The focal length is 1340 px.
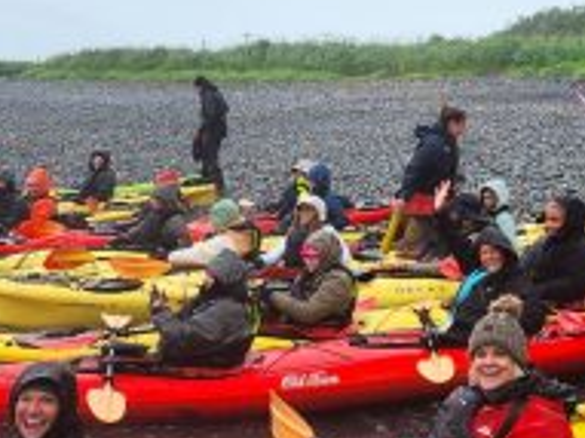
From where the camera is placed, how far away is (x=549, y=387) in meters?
5.40

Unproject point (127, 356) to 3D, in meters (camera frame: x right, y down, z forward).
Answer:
(-1.07, 0.90, 8.77)

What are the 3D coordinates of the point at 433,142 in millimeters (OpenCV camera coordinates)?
(1224, -665, 11563)

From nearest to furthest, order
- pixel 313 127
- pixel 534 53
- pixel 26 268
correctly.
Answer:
1. pixel 26 268
2. pixel 313 127
3. pixel 534 53

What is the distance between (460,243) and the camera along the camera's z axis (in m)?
10.4

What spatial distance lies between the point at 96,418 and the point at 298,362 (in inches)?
55.2

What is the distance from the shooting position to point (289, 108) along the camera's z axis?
3404cm

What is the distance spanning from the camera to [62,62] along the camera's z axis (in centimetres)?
5671

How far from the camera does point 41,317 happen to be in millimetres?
11561

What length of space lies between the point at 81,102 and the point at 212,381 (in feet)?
107

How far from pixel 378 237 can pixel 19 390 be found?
354 inches

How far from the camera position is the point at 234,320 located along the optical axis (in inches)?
343

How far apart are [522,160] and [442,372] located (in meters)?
12.9

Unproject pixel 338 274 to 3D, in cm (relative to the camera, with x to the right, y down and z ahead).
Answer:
(33, 39, 947)

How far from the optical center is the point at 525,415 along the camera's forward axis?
5.39 metres

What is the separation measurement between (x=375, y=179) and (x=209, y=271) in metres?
11.9

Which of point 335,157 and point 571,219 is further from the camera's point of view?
point 335,157

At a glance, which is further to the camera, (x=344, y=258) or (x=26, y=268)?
(x=26, y=268)

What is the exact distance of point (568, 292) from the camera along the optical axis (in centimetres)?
941

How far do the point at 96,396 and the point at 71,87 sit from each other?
41.1m

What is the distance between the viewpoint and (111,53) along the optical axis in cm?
5478

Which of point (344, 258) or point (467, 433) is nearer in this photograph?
point (467, 433)

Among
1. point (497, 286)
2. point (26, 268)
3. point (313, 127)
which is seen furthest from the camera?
point (313, 127)
